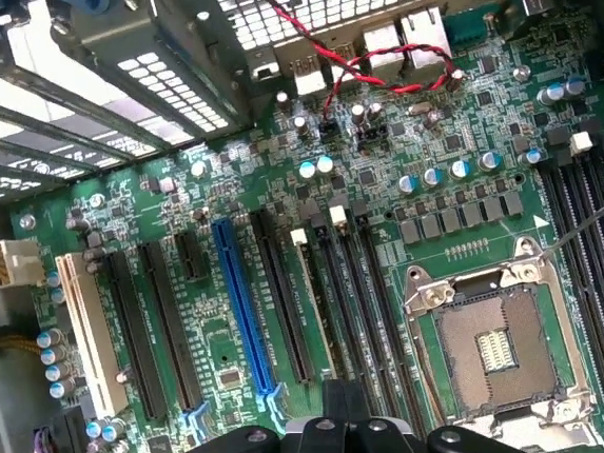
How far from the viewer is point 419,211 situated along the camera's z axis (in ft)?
0.685

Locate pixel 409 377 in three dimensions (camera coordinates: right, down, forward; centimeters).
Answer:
(5.4, 7.6, 20.5)

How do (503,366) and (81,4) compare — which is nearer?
(81,4)

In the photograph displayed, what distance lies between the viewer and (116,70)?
0.424 ft

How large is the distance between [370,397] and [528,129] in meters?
0.156

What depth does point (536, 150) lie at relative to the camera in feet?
0.649

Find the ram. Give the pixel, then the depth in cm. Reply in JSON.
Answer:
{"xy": [313, 287], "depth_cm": 20.7}

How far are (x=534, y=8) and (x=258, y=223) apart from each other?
0.158 metres

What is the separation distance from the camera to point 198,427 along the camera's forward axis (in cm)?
20.4

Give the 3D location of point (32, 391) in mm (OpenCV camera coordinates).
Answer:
(-142, 87, 216)

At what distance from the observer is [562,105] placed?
20.3 centimetres

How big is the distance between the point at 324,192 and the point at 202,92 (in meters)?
0.080

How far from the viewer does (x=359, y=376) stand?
0.676 feet

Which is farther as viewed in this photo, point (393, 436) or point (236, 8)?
point (236, 8)

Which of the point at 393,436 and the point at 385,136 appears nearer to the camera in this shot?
the point at 393,436

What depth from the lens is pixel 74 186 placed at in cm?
22.8

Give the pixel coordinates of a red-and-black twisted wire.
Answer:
(364, 76)

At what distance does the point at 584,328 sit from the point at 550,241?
4.6cm

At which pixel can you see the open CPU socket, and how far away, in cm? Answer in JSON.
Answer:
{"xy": [490, 345], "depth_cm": 20.4}

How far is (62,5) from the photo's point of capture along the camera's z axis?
11.1 centimetres
